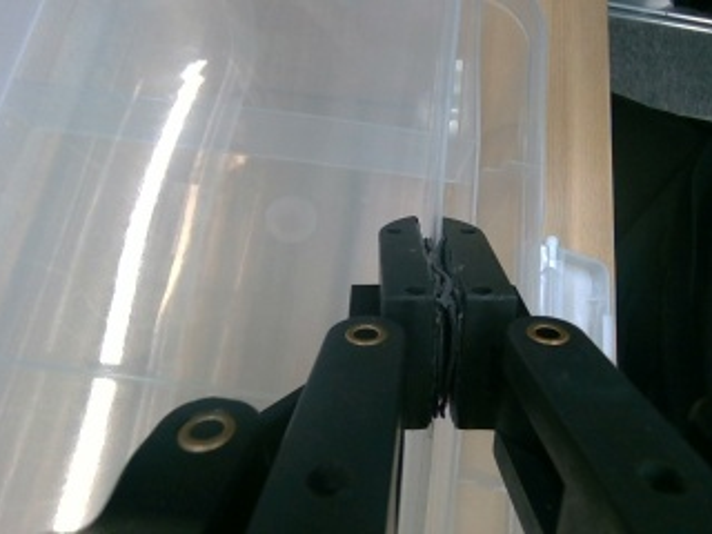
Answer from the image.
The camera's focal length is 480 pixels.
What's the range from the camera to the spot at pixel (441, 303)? 9.0 centimetres
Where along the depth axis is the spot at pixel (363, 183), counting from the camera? 23.6 centimetres
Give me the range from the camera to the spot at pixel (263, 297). 22.8 centimetres
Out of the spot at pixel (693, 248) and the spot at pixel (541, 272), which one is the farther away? The spot at pixel (693, 248)
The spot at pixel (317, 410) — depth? 6.2 centimetres
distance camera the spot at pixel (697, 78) 101.3 centimetres
